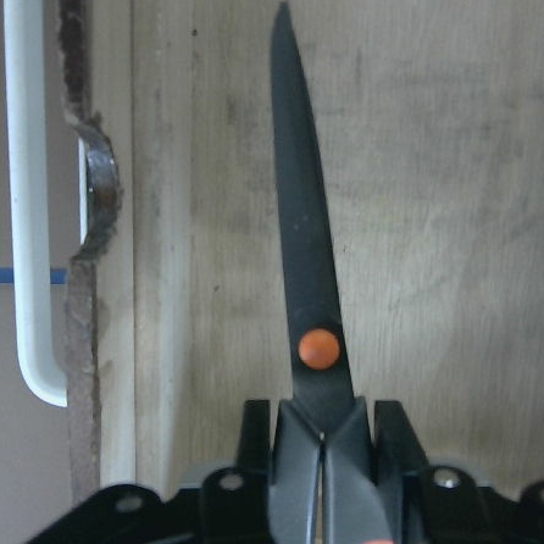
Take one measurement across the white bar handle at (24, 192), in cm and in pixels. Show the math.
Actual size ≈ 1.2 cm
Edges: (11, 193), (47, 192)
Size in the image = sqrt((47 - 11)^2 + (193 - 192)^2) = 36 px
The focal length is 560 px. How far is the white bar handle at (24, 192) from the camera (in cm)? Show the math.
Depth = focal length * actual size / size in the image = 560 * 1.2 / 36 = 18.7 cm
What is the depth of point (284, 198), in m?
0.138
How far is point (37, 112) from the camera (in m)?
0.199
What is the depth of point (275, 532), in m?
0.139
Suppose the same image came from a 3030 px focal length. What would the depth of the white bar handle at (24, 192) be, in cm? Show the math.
Depth = focal length * actual size / size in the image = 3030 * 1.2 / 36 = 101.0 cm
